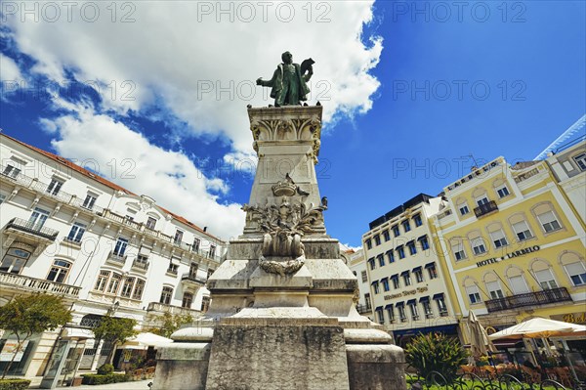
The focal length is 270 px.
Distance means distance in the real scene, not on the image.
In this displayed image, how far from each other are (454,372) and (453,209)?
24709 millimetres

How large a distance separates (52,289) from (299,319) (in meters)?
25.3

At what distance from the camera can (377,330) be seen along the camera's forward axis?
3404 mm

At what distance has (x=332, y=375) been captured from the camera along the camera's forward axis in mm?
2855

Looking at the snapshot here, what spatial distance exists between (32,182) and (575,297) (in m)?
41.6

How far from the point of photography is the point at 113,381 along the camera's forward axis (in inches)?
665

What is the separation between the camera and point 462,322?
2358cm

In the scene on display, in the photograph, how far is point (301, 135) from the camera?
5988 mm

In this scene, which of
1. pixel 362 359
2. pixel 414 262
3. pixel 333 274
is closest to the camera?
pixel 362 359

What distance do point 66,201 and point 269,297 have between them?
90.3 ft

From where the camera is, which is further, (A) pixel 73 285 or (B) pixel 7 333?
(A) pixel 73 285

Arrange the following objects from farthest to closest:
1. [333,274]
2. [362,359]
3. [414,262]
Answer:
[414,262]
[333,274]
[362,359]

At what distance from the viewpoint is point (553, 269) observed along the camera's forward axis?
65.6 ft

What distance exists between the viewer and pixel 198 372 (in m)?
3.07

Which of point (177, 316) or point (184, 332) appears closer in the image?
point (184, 332)

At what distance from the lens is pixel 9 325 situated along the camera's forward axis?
1320 centimetres

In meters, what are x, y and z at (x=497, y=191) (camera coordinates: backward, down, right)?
(-25.05, -0.37, 19.16)

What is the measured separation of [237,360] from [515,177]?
29.4m

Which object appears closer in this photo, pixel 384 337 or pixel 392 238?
pixel 384 337

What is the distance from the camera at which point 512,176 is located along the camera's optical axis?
24.1 meters

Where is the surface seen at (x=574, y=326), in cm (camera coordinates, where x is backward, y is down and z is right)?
(-1056, 521, 1113)

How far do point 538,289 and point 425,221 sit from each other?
449 inches

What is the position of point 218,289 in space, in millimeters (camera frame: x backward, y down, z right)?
(-3918, 1388, -1094)
